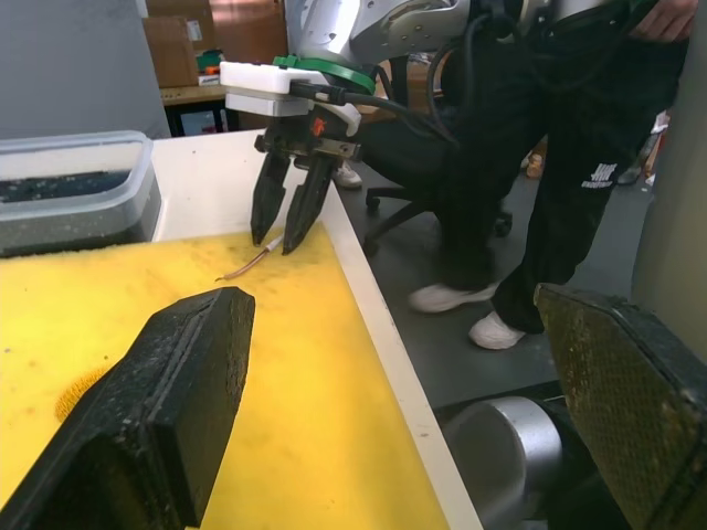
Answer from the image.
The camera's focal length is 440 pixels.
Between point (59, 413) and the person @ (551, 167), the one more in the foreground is point (59, 413).
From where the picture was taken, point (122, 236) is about 33.6 cm away.
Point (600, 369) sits 7.5 cm from the camera.
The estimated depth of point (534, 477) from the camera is 31.1 cm.
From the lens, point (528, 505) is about 31.1 cm away.
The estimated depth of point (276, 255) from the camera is 32.7 cm.
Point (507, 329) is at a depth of 118.6 cm.
